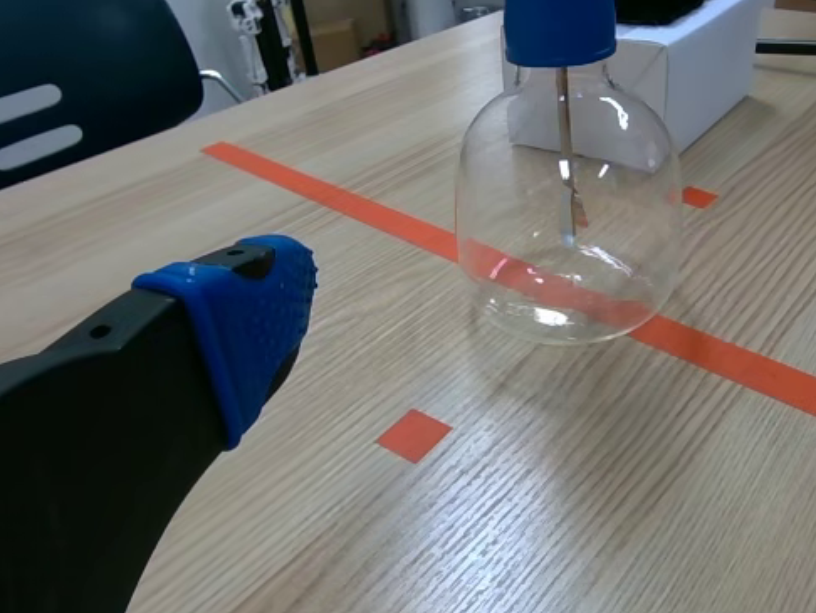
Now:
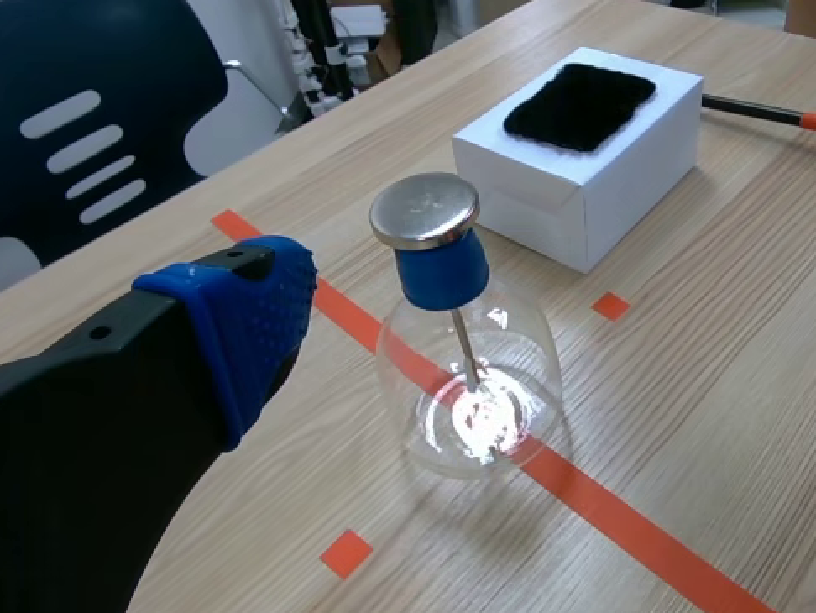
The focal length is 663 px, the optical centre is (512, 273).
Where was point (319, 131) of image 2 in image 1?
[323, 85]
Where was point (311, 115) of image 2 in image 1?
hidden
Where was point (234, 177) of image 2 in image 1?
[226, 119]
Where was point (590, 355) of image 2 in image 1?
[685, 236]
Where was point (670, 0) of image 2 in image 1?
hidden
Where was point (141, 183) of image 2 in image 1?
hidden
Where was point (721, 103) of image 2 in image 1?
[767, 45]
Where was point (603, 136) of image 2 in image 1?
[676, 16]
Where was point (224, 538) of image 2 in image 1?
hidden
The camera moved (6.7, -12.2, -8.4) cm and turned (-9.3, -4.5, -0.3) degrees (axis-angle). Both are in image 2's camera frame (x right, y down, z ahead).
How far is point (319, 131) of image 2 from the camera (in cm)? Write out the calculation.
Same point in image 1: (323, 85)
Lens distortion: small
Corrected for the turn = (323, 85) rotated by (9.3, 4.5, 0.3) degrees = (370, -34)
Disparity in y = -34 - 131 = -165 px
Pixels from centre = -34 - 273 = -307 px
Depth = (focal length * move down - pixels from centre * move ahead) / disparity = (663 * (-12.2) - (-307) * (-8.4)) / (-165) = (-8088.6 - 2578.8) / (-165) = -10667.4 / (-165) = 64.7 cm
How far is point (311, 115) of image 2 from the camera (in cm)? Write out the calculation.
Same point in image 1: hidden, so can't triangulate
Depth by eye ≈ 200.7 cm
